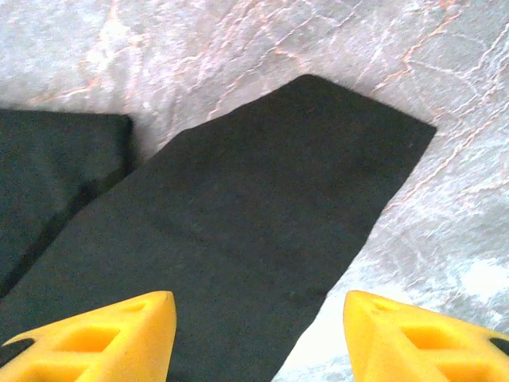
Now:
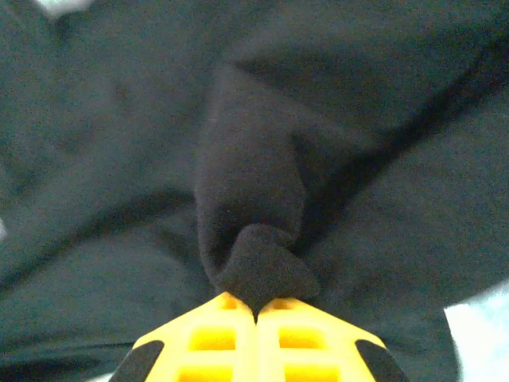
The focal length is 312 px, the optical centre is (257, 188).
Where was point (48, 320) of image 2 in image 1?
out of view
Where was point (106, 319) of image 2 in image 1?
out of view
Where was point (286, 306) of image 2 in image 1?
on the gripper
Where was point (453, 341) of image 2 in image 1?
out of view
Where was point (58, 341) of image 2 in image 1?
out of view
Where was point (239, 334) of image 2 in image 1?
on the gripper
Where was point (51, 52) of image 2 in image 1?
out of view
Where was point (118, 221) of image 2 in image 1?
out of view
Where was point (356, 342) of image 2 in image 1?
on the gripper
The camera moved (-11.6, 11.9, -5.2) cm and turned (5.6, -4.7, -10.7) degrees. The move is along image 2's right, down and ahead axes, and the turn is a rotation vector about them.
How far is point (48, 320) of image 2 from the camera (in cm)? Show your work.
Match in image 1: out of view, so can't triangulate
Estimated depth ≈ 25.0 cm
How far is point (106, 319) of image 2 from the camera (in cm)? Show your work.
Match in image 1: out of view, so can't triangulate
Estimated depth ≈ 24.3 cm
